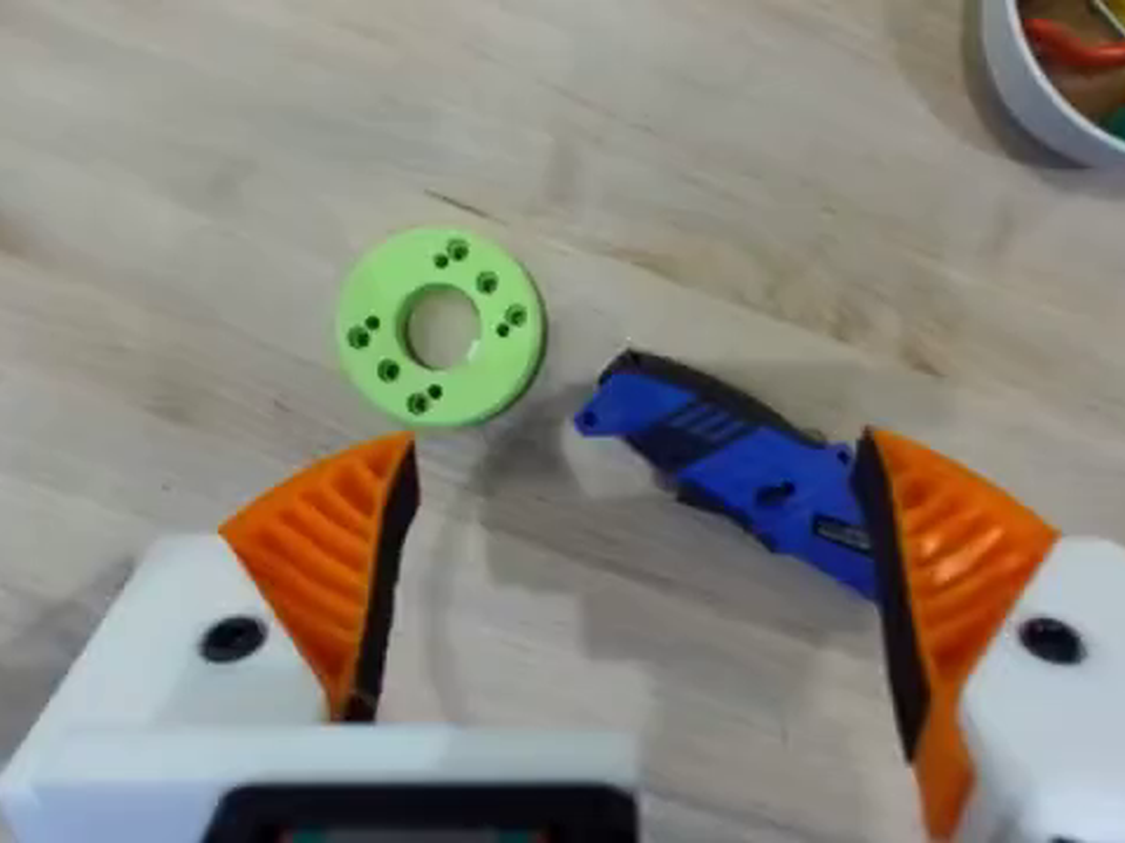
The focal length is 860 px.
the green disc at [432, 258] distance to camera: 374 millimeters.
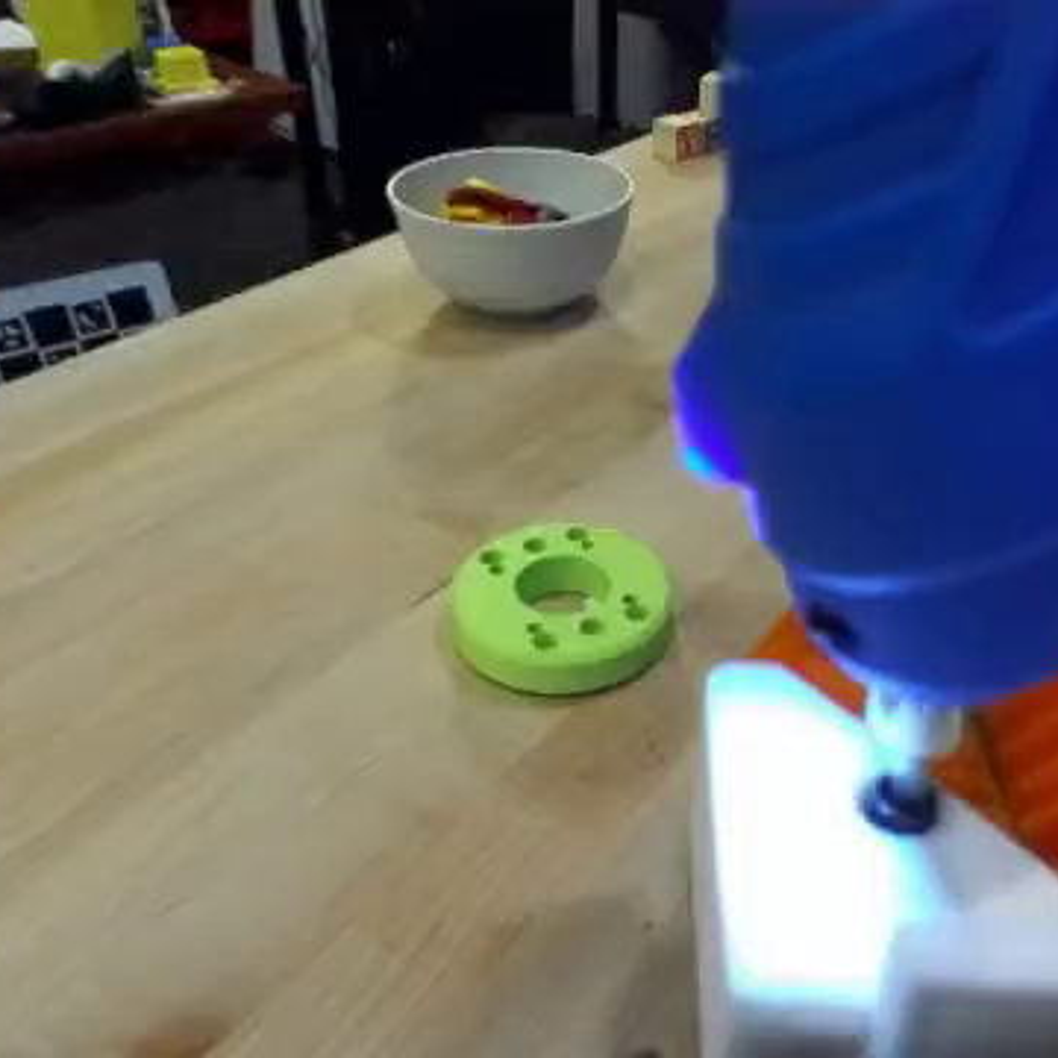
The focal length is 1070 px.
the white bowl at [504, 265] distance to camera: 621 millimeters.
